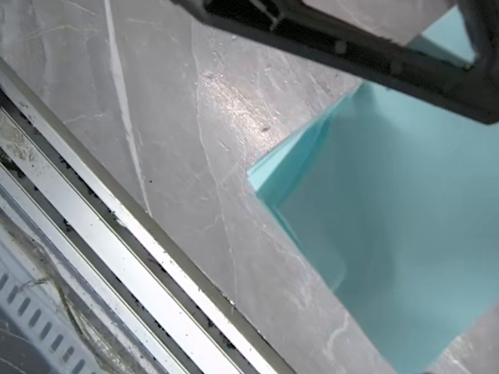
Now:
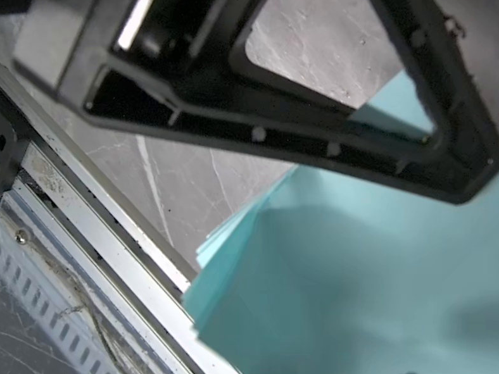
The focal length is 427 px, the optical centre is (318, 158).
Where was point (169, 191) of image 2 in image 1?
[154, 161]
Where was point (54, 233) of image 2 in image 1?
[20, 203]
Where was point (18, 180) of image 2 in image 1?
out of view
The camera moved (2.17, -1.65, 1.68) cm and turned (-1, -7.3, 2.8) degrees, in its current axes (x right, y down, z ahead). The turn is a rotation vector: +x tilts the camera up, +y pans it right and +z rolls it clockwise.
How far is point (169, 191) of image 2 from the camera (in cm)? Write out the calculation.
In image 1: (154, 161)
Lens distortion: small
Without the rotation = (154, 161) rotated by (1, 7.3, -2.8) degrees = (214, 160)
Parallax in x = 214 - 169 = 45 px
Pixels from centre = 214 - 318 = -104 px
Depth = (focal length * move right - pixels from centre * move ahead) / parallax = (427 * 2.17 - (-104) * 1.68) / 45 = (926.59 - (-174.72)) / 45 = 1101.31 / 45 = 24.5 cm
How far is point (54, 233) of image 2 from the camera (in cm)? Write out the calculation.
In image 1: (20, 203)
Lens distortion: small
Without the rotation = (20, 203) rotated by (1, 7.3, -2.8) degrees = (97, 205)
Parallax in x = 97 - 54 = 43 px
Pixels from centre = 97 - 318 = -221 px
Depth = (focal length * move right - pixels from centre * move ahead) / parallax = (427 * 2.17 - (-221) * 1.68) / 43 = (926.59 - (-371.28)) / 43 = 1297.87 / 43 = 30.2 cm
